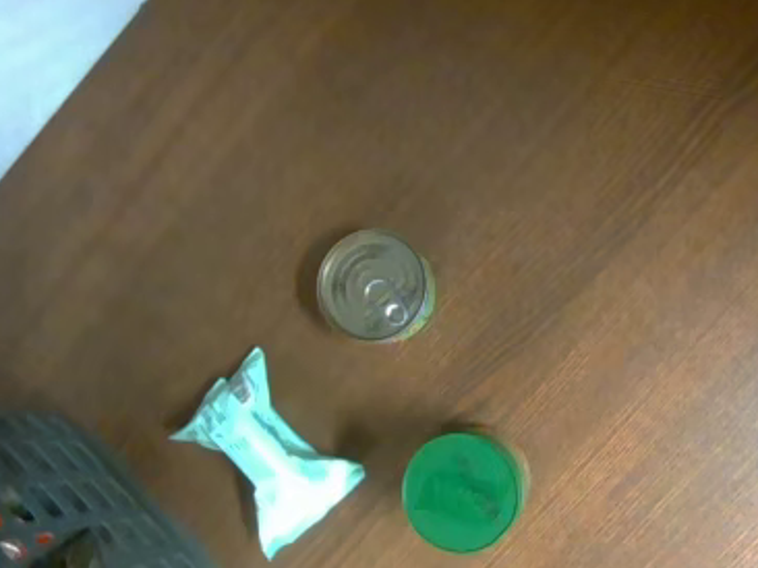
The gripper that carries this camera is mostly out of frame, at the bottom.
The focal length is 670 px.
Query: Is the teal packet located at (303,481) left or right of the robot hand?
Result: Left
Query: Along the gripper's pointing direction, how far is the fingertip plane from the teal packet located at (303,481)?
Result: About 27.9 centimetres
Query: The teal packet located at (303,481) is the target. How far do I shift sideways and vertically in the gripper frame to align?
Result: Left: 9.8 centimetres; down: 20.6 centimetres
